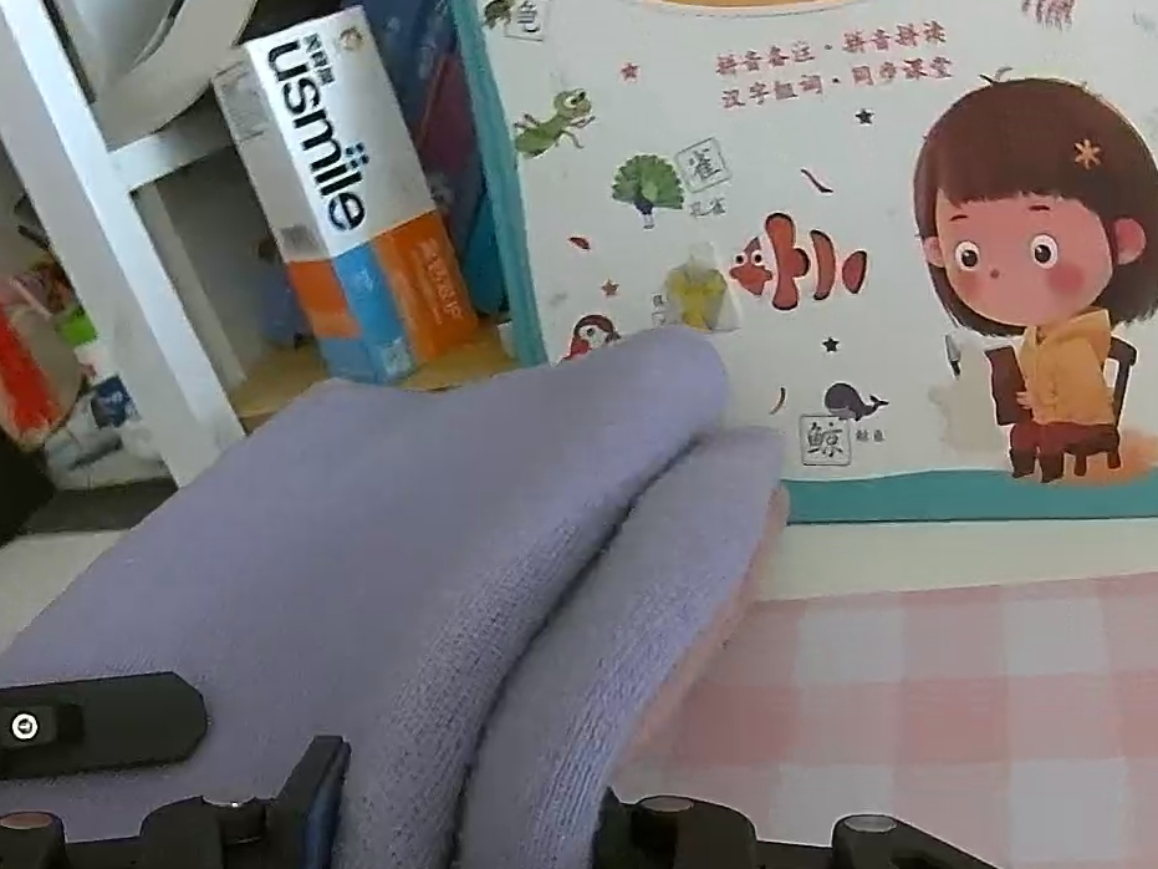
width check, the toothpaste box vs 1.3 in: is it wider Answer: yes
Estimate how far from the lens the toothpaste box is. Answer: approx. 12.4 in
